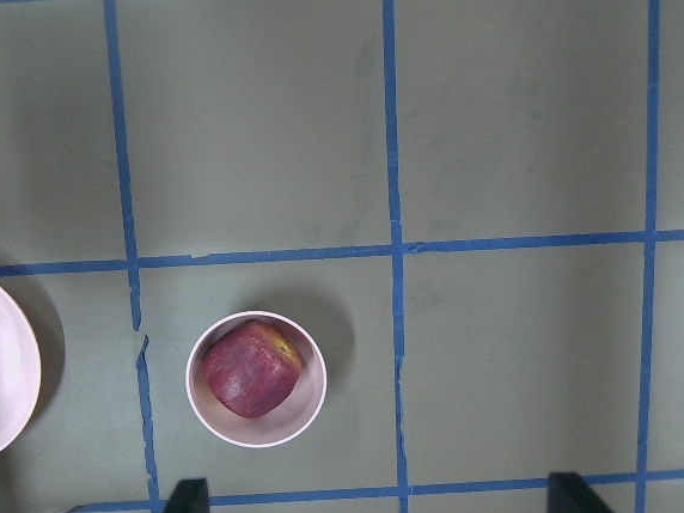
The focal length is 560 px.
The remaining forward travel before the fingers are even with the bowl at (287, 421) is 34.3 centimetres.
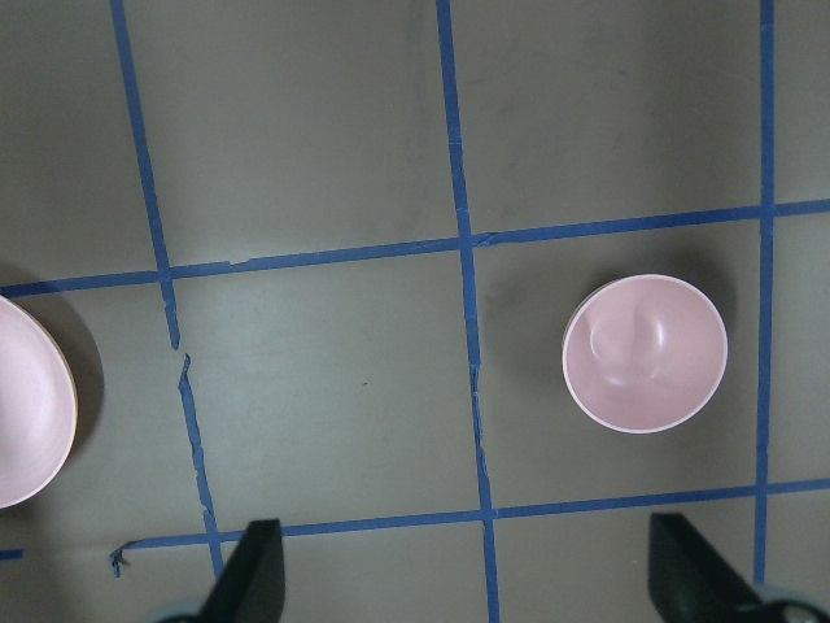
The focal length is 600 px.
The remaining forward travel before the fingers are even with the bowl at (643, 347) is 32.9 centimetres.
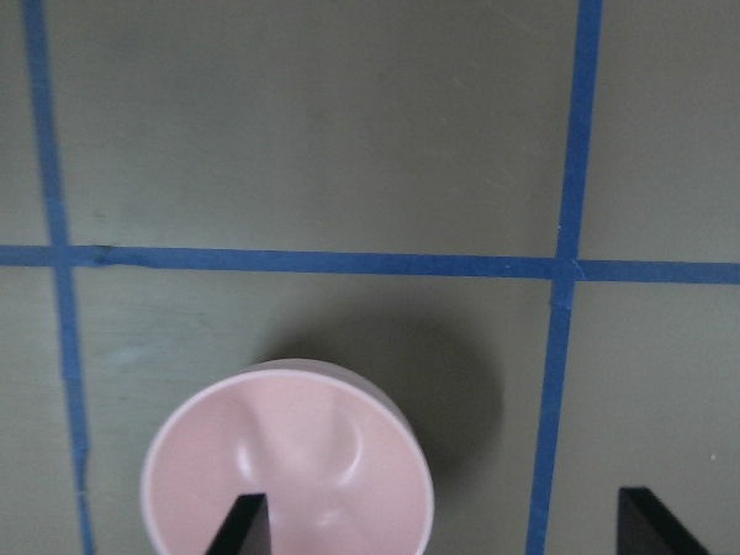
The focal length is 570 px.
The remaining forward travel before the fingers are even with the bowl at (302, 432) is 12.1 centimetres.
